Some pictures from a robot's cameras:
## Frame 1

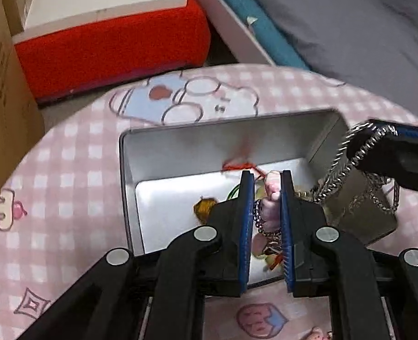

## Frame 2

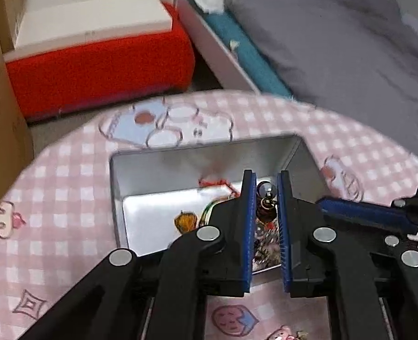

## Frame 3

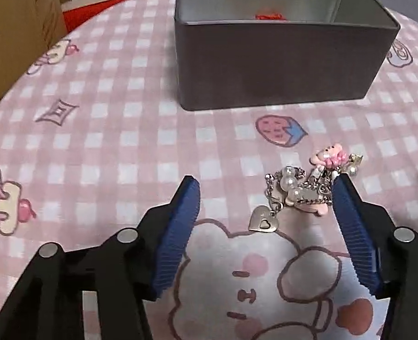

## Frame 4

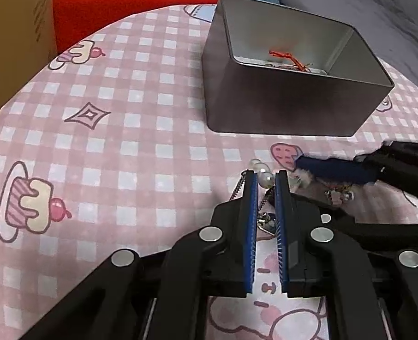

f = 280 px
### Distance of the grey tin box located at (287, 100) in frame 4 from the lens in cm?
Approximately 18.7 centimetres.

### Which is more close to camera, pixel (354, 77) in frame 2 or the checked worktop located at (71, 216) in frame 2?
The checked worktop located at (71, 216) in frame 2.

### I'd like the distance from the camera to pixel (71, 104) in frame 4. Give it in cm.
Approximately 19.3 centimetres.

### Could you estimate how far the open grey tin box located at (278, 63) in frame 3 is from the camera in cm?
Approximately 15.3 centimetres.

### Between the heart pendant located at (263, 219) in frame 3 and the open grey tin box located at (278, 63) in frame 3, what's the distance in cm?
Approximately 8.8 centimetres.

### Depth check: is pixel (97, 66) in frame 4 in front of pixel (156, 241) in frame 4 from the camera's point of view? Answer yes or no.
No.

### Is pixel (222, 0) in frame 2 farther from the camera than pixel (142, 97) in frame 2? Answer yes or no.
No.

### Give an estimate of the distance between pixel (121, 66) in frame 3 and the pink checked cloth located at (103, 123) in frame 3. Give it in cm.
Approximately 5.4 centimetres.

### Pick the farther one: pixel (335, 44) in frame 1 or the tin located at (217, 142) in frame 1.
Pixel (335, 44) in frame 1.

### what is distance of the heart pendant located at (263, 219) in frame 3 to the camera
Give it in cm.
Approximately 14.7 centimetres.

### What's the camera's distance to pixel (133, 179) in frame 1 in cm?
Approximately 19.5 centimetres.

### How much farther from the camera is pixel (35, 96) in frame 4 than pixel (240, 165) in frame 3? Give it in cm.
2.5 centimetres.

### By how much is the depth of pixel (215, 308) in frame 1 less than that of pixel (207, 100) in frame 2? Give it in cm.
13.6 centimetres.

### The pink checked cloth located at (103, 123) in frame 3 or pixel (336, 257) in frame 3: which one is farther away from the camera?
The pink checked cloth located at (103, 123) in frame 3.

